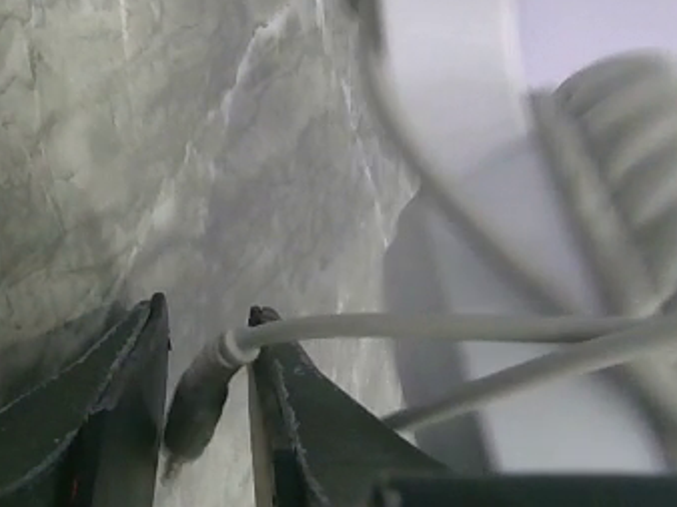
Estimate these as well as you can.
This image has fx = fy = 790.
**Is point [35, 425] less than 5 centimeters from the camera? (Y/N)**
N

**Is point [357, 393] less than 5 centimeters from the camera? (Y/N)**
N

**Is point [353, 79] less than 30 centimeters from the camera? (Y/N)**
Y

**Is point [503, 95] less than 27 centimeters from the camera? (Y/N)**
Y

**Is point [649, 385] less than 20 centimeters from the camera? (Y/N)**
Y

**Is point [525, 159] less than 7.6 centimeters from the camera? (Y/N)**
N

